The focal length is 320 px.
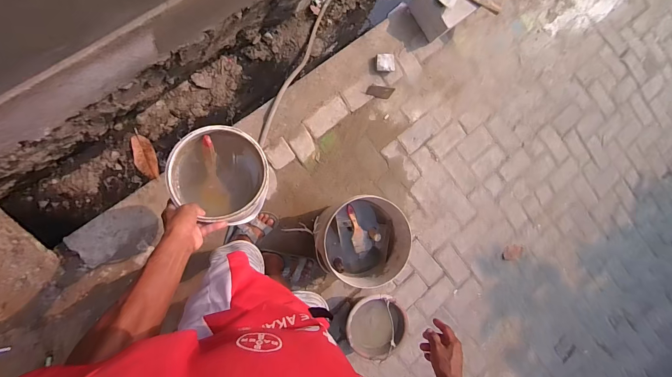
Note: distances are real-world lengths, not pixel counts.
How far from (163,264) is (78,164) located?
1.232m

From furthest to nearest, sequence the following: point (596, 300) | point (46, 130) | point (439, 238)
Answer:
point (596, 300)
point (439, 238)
point (46, 130)

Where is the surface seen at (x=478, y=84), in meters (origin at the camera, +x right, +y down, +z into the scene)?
(0.678, -0.497, 1.514)

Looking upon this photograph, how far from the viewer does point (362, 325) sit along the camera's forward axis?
122.7cm

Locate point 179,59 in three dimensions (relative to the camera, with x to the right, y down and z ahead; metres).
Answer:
(-0.580, -0.481, 1.184)

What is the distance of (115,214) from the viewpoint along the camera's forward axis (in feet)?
3.576

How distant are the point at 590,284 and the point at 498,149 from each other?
82.7 centimetres

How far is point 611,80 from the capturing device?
63.74 inches

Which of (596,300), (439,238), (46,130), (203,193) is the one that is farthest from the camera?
(596,300)

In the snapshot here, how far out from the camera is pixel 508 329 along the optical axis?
1498 millimetres

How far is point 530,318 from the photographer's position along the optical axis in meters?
1.519

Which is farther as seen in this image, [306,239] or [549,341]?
[549,341]

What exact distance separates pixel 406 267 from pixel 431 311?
22.2 cm

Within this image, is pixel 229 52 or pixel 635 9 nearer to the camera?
pixel 229 52

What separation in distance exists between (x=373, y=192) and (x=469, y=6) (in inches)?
33.68

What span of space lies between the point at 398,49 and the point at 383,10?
1.981 feet

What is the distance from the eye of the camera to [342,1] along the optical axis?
64.25 inches

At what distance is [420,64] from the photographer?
56.23 inches

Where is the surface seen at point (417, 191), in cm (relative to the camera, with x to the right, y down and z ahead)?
(36.5, 1.4, 143.6)

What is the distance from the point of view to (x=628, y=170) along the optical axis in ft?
5.380

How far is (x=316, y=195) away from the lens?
4.448 feet

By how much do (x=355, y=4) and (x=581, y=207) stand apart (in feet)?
5.018

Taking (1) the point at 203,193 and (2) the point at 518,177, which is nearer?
(1) the point at 203,193
